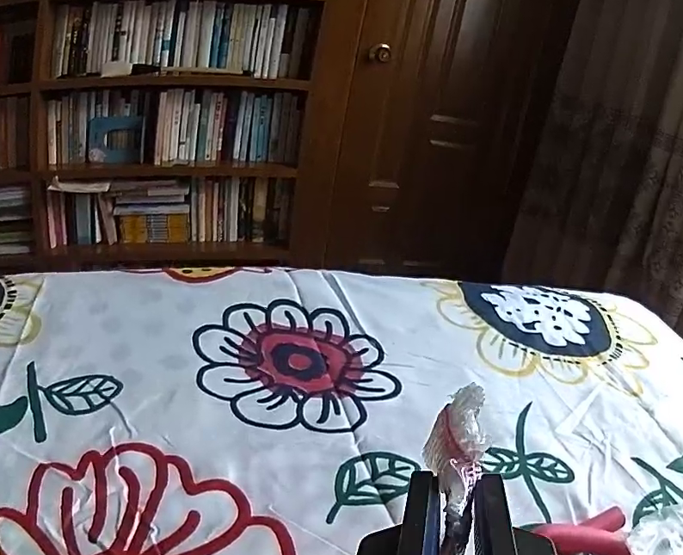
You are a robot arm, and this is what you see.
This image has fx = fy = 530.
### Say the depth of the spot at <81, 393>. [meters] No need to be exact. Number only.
0.32

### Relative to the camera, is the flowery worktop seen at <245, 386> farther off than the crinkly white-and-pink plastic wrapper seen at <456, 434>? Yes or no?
Yes.

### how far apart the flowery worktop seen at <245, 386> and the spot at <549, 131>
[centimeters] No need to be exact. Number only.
155

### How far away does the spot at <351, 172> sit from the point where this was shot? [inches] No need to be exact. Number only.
69

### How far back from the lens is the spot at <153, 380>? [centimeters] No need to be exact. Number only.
35

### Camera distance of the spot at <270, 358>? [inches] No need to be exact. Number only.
15

